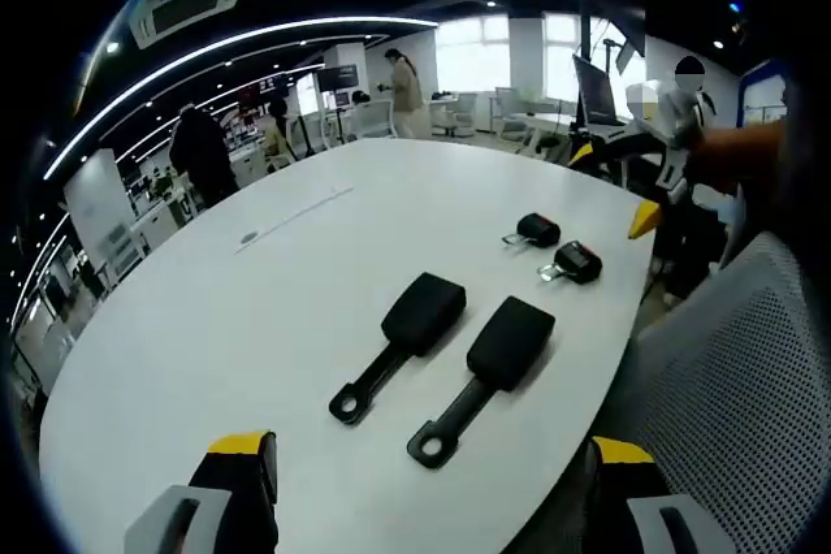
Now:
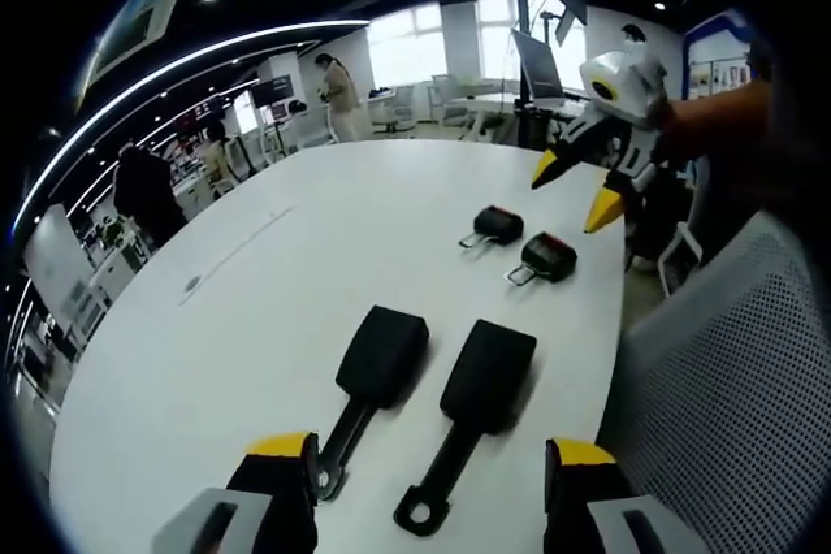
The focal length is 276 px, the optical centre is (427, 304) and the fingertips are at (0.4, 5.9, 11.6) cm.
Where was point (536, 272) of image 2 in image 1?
[565, 272]
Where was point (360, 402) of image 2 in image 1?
[397, 348]
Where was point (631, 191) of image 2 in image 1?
[667, 202]
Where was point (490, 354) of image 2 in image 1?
[516, 322]
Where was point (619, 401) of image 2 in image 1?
[623, 386]
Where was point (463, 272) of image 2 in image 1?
[502, 262]
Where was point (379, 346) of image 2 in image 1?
[423, 304]
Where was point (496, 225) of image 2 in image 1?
[536, 229]
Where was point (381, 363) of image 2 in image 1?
[423, 318]
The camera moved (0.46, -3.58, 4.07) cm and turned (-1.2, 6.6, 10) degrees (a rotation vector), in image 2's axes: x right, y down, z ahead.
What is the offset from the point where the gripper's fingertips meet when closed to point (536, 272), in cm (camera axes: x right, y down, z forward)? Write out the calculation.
Match in image 1: (565, 272)
Lens distortion: too large to triangulate
Depth: about 26.5 cm
Right of the camera: about 11.2 cm
Down from the camera: about -3.3 cm
Offset = (right, down, depth) - fingertips = (11.2, -3.3, 26.5) - (0.4, 5.9, 11.6) = (10.8, -9.2, 14.9) cm
Would closing now pinch that exact spot? no
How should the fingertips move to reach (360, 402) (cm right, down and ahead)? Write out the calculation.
Match in image 1: (397, 348)
Lens distortion: too large to triangulate
Depth: about 19.1 cm
Right of the camera: about -4.9 cm
Down from the camera: about 7.2 cm
Offset = (right, down, depth) - fingertips = (-4.9, 7.2, 19.1) - (0.4, 5.9, 11.6) = (-5.3, 1.3, 7.5) cm
Would closing now pinch that exact spot? no
